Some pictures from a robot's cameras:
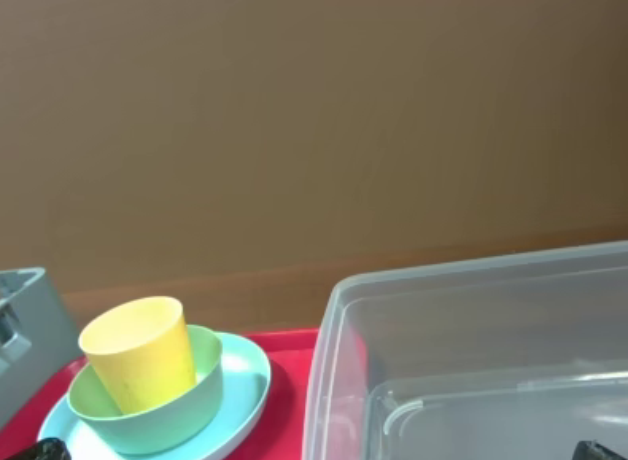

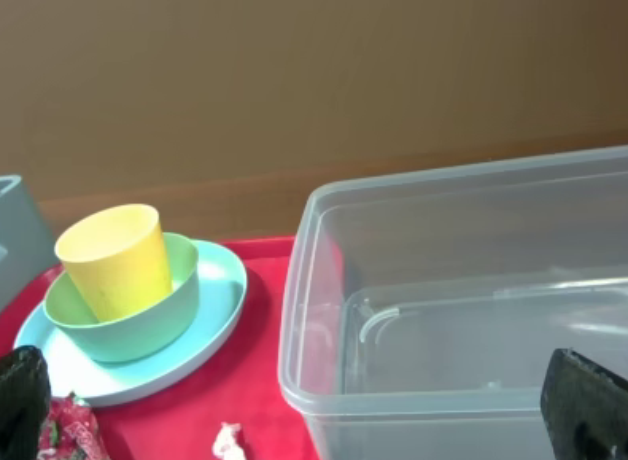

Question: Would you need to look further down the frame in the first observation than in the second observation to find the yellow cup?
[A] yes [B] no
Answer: [A] yes

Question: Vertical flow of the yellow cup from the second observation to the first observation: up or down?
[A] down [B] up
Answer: [A] down

